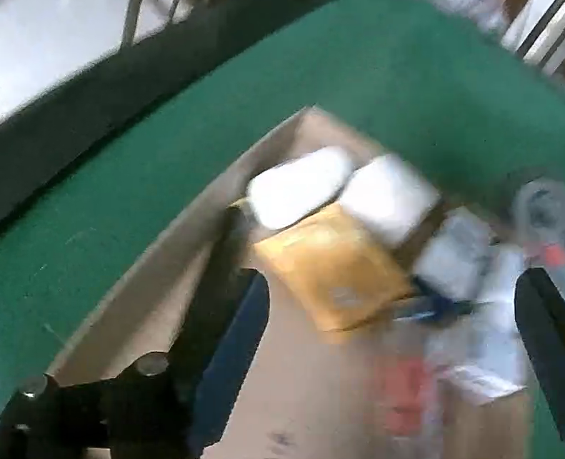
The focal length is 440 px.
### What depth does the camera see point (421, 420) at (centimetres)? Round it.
It's 21 cm away.

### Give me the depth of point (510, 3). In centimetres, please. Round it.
Its depth is about 167 cm.

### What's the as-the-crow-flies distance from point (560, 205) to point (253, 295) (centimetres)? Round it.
It comes to 40 cm.

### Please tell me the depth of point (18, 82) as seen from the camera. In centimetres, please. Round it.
Somewhere near 115 cm.

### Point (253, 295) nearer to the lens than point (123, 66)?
Yes

